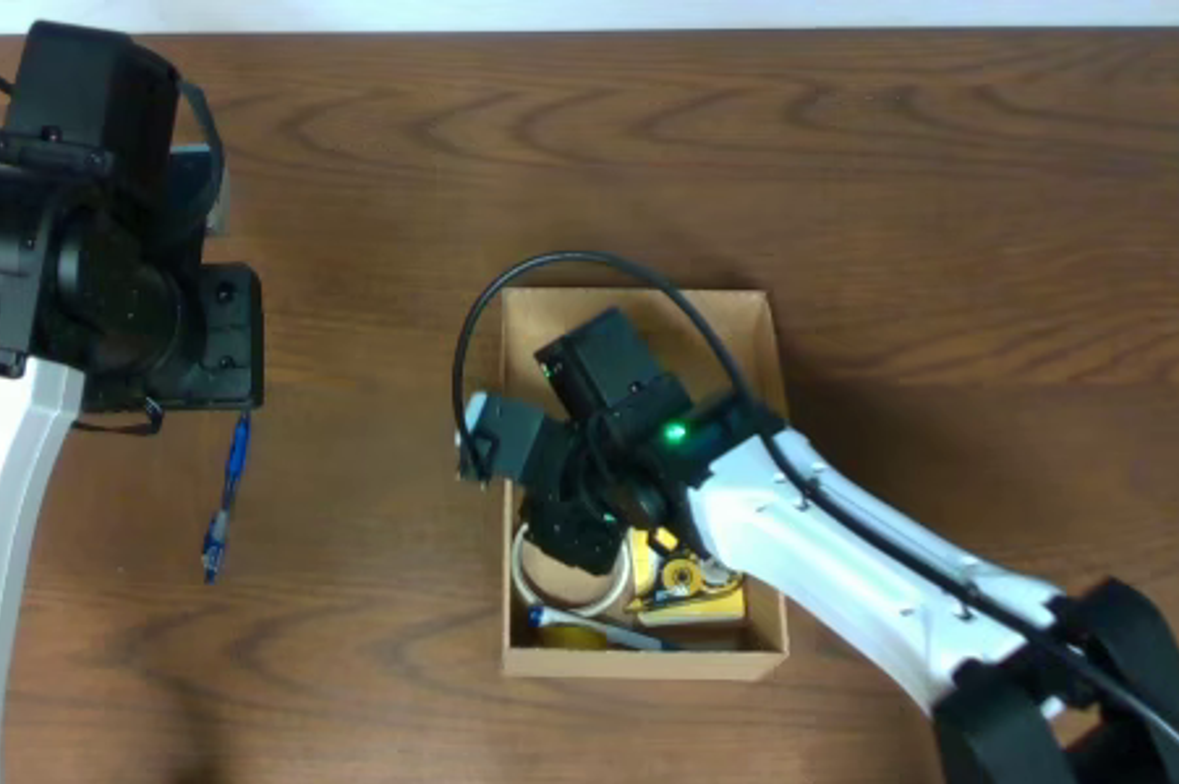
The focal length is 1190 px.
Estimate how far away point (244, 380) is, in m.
0.559
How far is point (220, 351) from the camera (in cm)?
56.1
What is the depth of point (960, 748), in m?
0.437
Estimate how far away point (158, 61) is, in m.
0.475
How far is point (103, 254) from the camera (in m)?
0.414
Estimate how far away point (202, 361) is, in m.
0.562
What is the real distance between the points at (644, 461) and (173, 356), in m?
0.241
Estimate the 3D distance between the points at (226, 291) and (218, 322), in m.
0.015
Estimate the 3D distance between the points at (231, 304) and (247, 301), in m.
0.008
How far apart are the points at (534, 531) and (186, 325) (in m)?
0.299
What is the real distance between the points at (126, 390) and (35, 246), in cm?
18.7
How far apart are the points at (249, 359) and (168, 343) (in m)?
0.046
